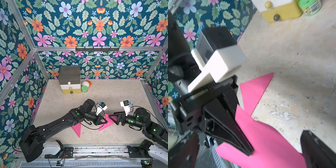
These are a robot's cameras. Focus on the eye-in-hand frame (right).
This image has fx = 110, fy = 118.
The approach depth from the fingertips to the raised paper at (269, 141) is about 0.019 m.
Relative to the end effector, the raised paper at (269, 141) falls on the right.
